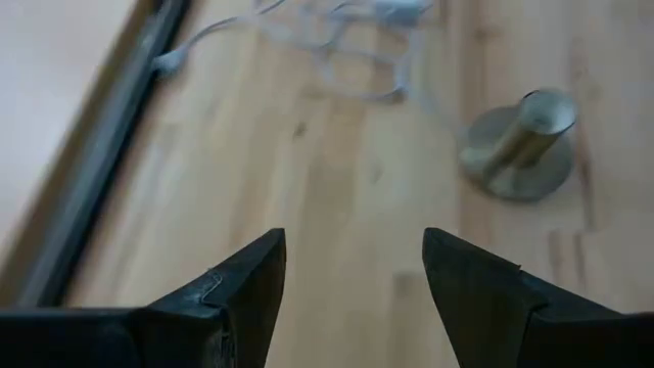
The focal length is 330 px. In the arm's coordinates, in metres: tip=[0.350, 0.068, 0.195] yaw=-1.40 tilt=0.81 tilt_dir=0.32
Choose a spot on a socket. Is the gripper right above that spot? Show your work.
Socket: pixel (521, 143)
Going straight down, the gripper lands at: (379, 306)
Gap right in the image ≈ 0.133 m
Gap up in the image ≈ 0.126 m
Image right, in the arm's axes = (cos(yaw), sin(yaw)) = (cos(-1.40), sin(-1.40)) = (0.170, -0.985)
Image up, in the arm's axes = (-sin(yaw), cos(yaw)) = (0.985, 0.170)
Move = gap right * image right + gap up * image up = 0.133 * (0.170, -0.985) + 0.126 * (0.985, 0.170) = (0.147, -0.110) m
Target = tip + move = (0.350, 0.068) + (0.147, -0.110) = (0.497, -0.042) m
Distance to move = sqrt(0.147^2 + (-0.110)^2) = 0.184 m
Lined up (within 0.02 m)? 0.184 >= 0.02, so no
